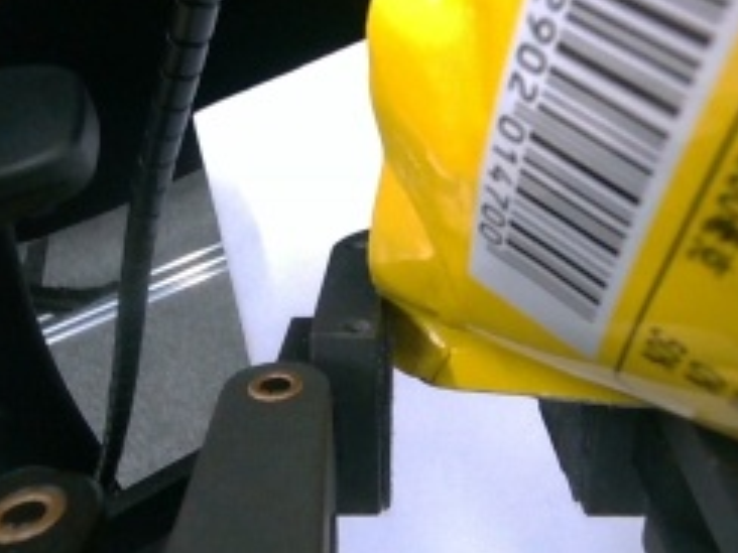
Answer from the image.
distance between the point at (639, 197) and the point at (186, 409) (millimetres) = 1093
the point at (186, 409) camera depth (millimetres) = 1076
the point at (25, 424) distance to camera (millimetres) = 339
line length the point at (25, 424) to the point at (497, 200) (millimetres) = 341
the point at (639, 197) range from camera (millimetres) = 52
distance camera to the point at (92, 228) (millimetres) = 1391
